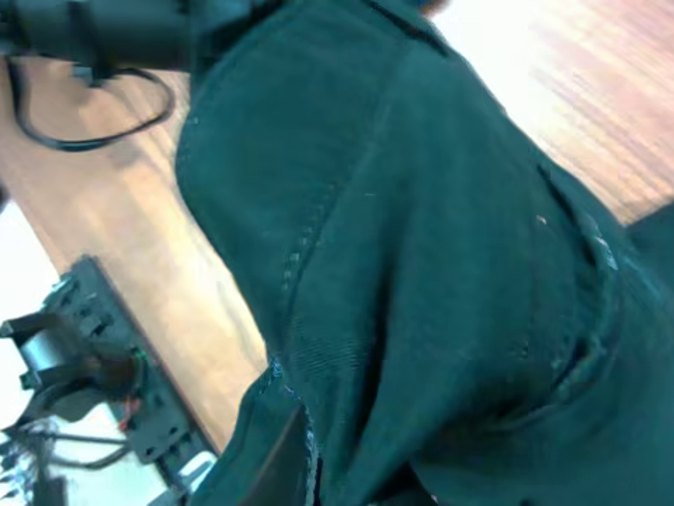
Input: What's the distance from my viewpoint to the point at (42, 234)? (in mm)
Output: 585 mm.
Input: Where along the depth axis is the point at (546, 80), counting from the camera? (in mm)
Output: 455 mm.
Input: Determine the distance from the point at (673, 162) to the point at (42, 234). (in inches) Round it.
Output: 28 in.
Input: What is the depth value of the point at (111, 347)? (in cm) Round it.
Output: 47 cm.
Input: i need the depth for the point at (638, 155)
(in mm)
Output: 421 mm.
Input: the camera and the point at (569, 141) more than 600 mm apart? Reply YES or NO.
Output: NO.
